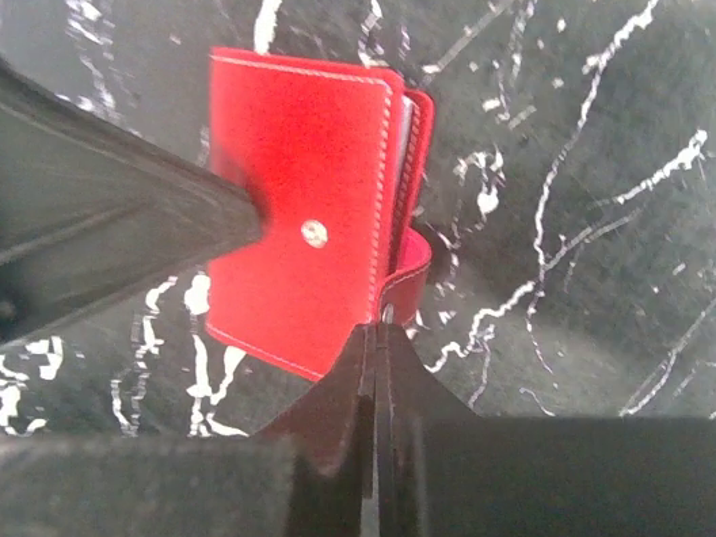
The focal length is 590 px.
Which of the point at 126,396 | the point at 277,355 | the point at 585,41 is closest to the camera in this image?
the point at 585,41

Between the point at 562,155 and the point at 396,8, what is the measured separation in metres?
0.07

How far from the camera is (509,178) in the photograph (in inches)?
6.73

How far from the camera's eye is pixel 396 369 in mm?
108

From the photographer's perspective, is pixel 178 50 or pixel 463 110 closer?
pixel 463 110

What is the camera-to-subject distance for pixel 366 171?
0.17 m

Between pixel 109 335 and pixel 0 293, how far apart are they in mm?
141

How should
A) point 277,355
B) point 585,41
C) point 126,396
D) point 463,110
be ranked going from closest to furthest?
point 585,41, point 463,110, point 277,355, point 126,396

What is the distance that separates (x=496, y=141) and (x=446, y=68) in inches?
1.02

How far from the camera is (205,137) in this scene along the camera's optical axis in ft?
0.73

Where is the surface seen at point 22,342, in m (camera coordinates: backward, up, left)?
(-0.153, -0.019, 0.085)

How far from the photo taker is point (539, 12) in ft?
0.50

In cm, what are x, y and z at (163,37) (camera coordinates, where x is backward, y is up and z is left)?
(-21.7, 8.5, 7.1)

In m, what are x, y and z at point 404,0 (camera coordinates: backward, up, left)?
(-0.170, 0.079, -0.014)

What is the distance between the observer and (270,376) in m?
0.24

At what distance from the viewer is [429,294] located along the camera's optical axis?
7.72 inches

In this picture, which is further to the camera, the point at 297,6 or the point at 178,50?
the point at 178,50

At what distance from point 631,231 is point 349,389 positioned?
0.339ft

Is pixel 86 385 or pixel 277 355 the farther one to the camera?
pixel 86 385

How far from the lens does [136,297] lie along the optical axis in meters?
0.27

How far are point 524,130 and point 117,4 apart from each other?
16.1 cm

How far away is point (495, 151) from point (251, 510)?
6.07 inches

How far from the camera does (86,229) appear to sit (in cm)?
16.3
